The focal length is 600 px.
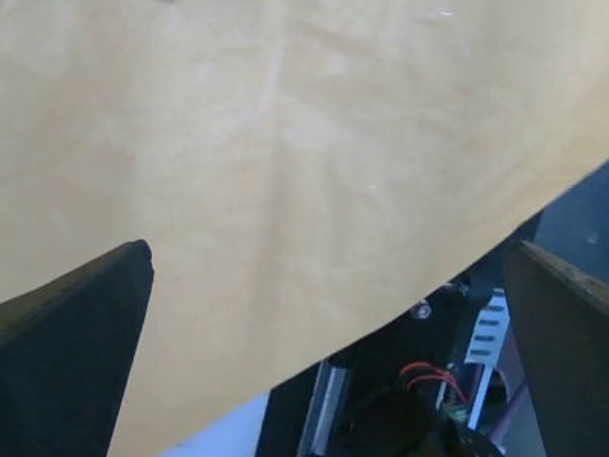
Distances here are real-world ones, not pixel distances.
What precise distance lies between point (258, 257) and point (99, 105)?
12.4 cm

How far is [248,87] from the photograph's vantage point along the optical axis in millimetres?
330

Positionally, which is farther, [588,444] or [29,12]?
[29,12]

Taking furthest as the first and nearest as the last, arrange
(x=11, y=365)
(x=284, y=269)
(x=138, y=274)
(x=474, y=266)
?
1. (x=474, y=266)
2. (x=284, y=269)
3. (x=138, y=274)
4. (x=11, y=365)

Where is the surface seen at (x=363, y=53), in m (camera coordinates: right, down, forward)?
(0.035, -0.102, 0.343)

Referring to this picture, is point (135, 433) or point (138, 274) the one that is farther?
point (135, 433)

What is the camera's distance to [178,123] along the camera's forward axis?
1.066ft

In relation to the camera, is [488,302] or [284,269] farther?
[488,302]

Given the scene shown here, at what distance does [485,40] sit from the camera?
359mm

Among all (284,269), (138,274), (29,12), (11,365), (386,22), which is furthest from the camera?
(284,269)

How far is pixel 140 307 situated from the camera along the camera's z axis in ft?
0.477

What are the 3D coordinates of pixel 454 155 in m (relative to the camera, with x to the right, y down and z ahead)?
(0.096, -0.046, 0.373)

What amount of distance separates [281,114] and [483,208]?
0.491ft

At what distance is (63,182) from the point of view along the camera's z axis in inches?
12.48

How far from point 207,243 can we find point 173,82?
9.3cm

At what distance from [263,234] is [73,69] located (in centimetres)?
13.7

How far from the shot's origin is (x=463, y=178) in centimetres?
37.9

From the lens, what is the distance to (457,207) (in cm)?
38.3

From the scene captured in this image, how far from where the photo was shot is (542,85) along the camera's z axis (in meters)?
0.377

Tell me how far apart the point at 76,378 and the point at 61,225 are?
232mm

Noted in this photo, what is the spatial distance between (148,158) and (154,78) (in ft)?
0.142

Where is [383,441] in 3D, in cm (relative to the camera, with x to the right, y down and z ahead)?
(4.8, 12.8, 36.7)

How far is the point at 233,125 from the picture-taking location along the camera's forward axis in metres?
0.334
